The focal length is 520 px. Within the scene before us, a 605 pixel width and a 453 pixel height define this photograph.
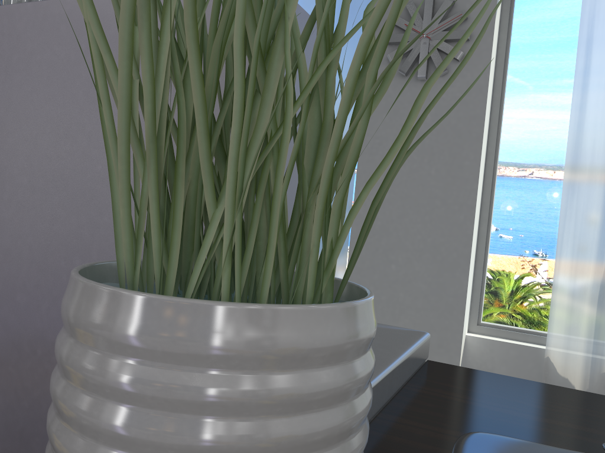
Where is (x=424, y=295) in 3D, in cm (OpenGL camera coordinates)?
(74, -42, -316)

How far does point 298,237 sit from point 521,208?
3268 mm

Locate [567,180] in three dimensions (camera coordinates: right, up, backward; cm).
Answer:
(149, 26, -294)

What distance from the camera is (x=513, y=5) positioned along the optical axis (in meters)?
3.24

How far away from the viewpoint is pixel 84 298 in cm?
20

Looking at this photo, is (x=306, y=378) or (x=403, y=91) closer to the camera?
(x=306, y=378)

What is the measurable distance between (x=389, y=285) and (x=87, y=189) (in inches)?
116

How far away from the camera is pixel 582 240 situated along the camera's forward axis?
2.89 meters

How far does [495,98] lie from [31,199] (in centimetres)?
324

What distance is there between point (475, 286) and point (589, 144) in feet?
3.43

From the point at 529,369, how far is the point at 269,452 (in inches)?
128

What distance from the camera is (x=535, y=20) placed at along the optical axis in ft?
10.5

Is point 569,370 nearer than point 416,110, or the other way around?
point 416,110

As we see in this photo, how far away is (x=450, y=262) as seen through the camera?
3.10m

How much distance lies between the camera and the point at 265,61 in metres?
0.23

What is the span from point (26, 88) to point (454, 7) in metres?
3.13

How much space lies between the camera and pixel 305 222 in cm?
22

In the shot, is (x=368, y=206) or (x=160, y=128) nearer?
(x=160, y=128)

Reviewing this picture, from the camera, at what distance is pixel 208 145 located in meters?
0.21

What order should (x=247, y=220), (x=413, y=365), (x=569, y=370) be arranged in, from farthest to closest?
(x=569, y=370), (x=413, y=365), (x=247, y=220)

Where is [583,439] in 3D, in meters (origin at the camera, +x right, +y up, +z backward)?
(0.40, -0.30, -0.74)

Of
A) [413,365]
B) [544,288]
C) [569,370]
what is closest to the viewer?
[413,365]

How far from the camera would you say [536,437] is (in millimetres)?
735
